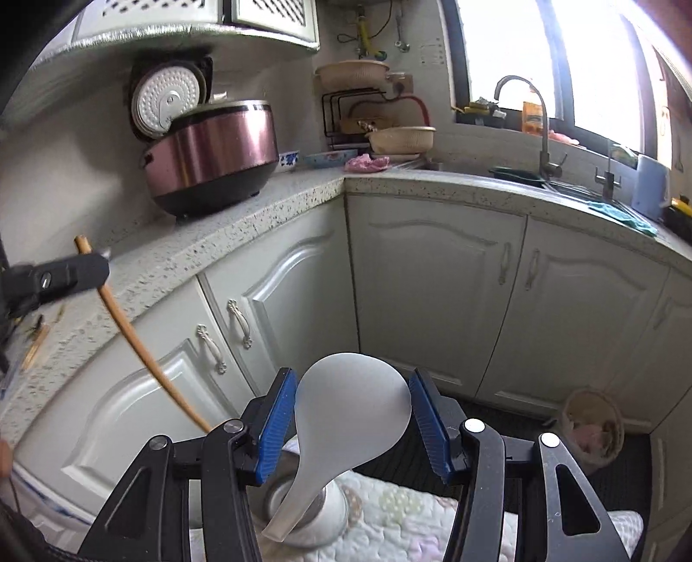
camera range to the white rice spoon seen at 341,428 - 11 centimeters
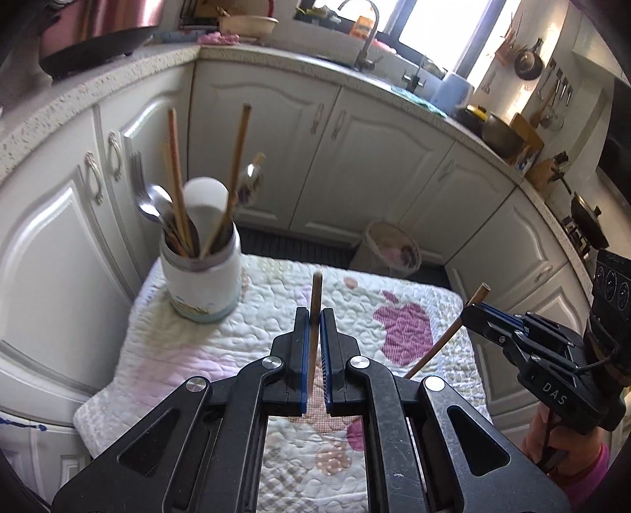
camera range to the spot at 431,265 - 127 centimeters
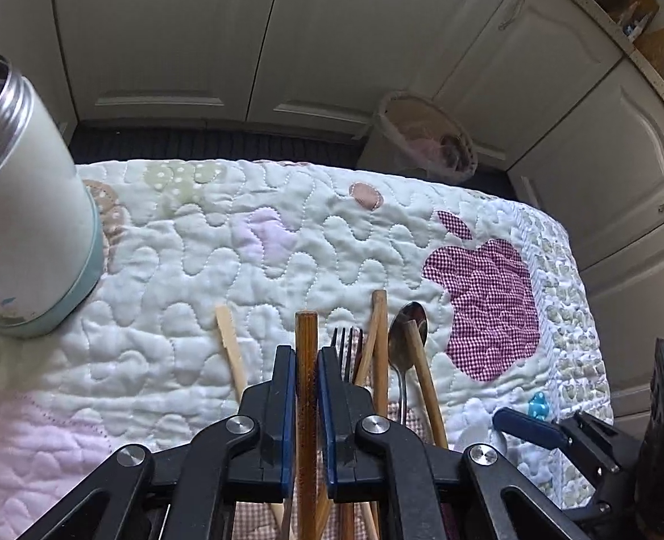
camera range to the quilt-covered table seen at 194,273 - 19 centimeters
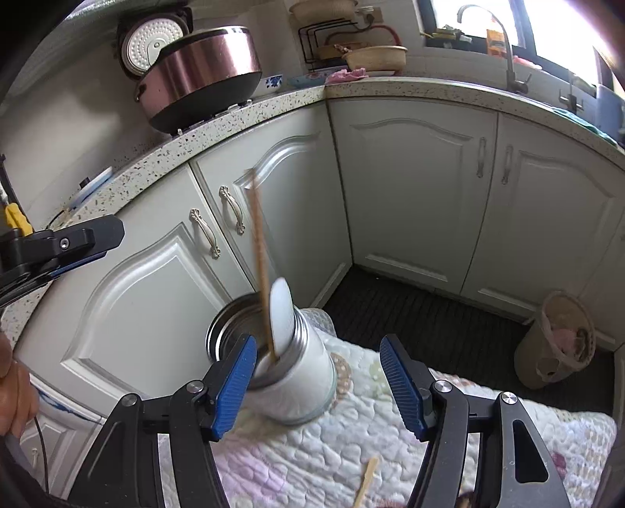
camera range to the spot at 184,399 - 7 centimeters
